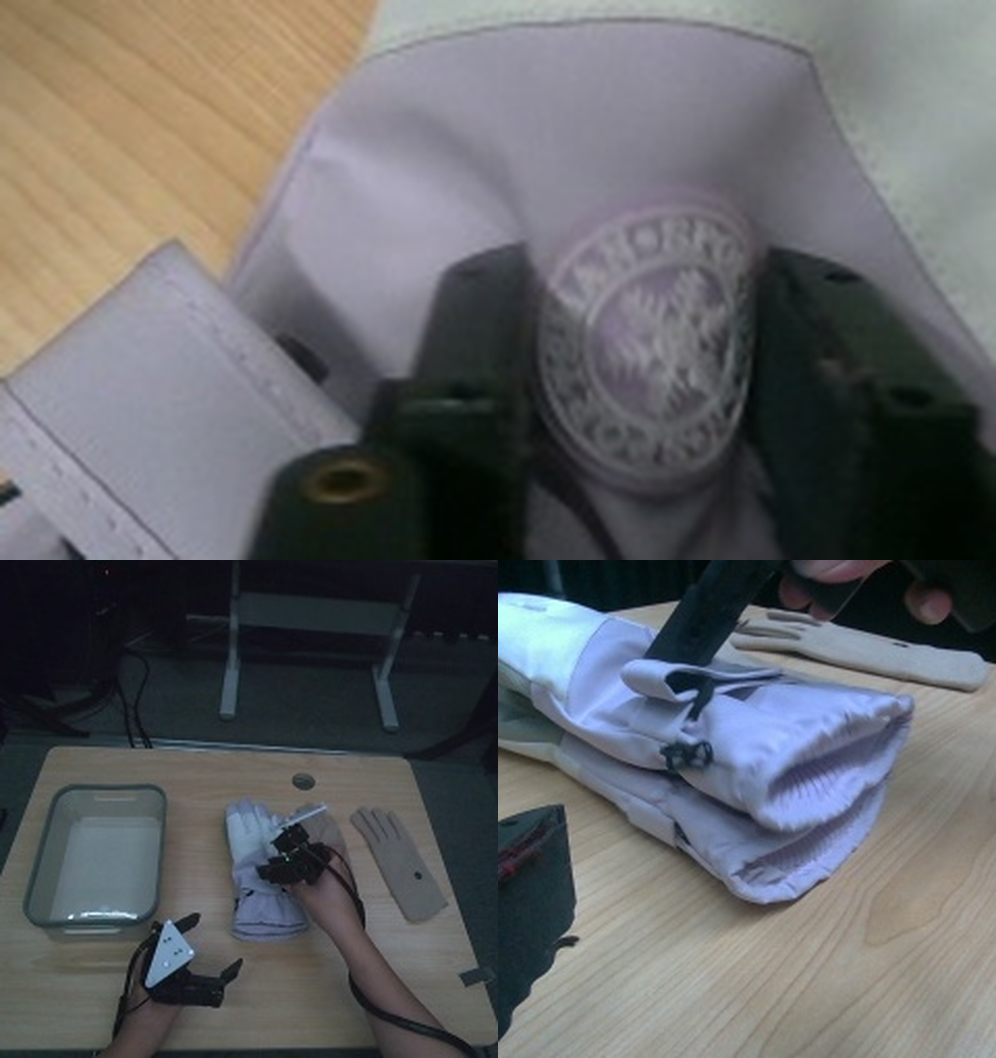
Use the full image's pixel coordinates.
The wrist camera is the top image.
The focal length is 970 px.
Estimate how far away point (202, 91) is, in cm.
19.2
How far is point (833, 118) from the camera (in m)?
0.121
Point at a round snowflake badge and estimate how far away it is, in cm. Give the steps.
Position in the image: (642, 340)
Edge pixels: (651, 210), (651, 495)
Size in pixels = 495 - 210 = 285 px
Physical size: about 3.0 cm
Depth = focal length * physical size / size in pixels = 970 * 3.0 / 285 = 10.2 cm
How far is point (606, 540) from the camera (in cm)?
10.0
